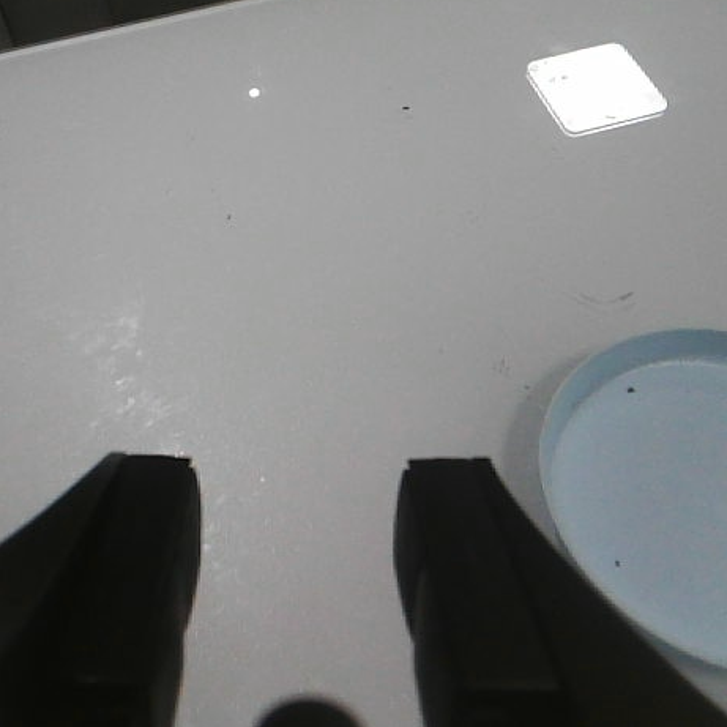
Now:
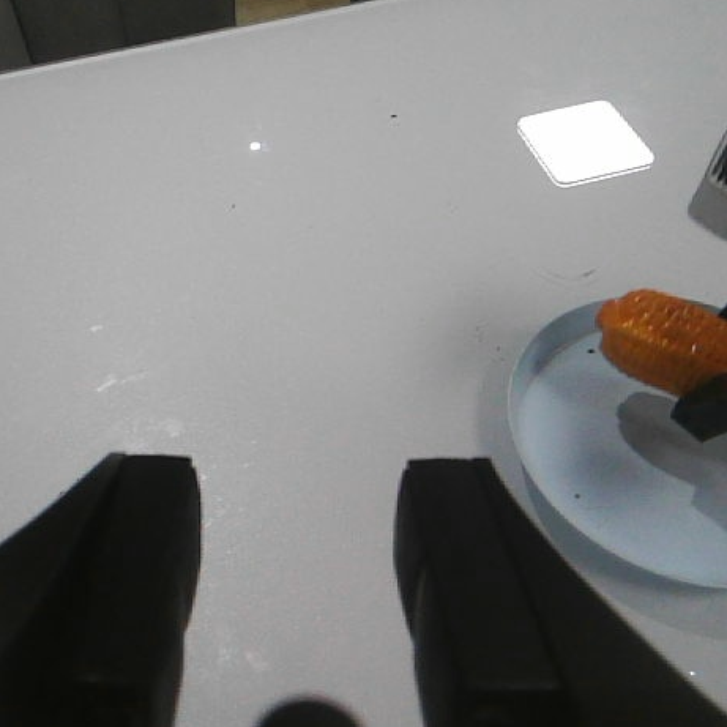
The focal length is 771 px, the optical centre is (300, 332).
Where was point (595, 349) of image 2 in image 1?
[635, 388]
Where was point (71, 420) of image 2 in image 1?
[52, 474]
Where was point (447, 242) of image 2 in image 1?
[466, 258]
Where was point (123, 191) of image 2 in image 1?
[109, 201]
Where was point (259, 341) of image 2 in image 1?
[259, 378]
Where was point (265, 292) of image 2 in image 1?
[265, 319]
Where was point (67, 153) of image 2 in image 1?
[46, 157]
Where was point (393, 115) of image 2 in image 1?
[405, 108]
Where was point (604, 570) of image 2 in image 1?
hidden
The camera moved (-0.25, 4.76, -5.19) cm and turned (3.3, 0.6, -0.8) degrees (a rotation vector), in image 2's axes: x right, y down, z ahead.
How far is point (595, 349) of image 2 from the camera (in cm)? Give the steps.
In image 1: (635, 388)
Lens distortion: small
Without the rotation = (635, 388) rotated by (-3.3, -0.6, 0.8) degrees = (626, 437)
Shift in y = 437 - 349 = 88 px
Pixels from centre = 437 - 332 = 105 px
Depth = (focal length × move down - pixels from centre × move ahead) / shift = (771 × 4.76 - 105 × (-5.19)) / 88 = (3669.96 - (-544.95)) / 88 = 4214.91 / 88 = 47.9 cm
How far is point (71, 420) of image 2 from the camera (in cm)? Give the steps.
In image 1: (52, 474)
Lens distortion: small
Without the rotation = (52, 474) rotated by (-3.3, -0.6, 0.8) degrees = (38, 517)
Shift in y = 517 - 420 = 97 px
Pixels from centre = 517 - 332 = 185 px
Depth = (focal length × move down - pixels from centre × move ahead) / shift = (771 × 4.76 - 185 × (-5.19)) / 97 = (3669.96 - (-960.15)) / 97 = 4630.11 / 97 = 47.7 cm
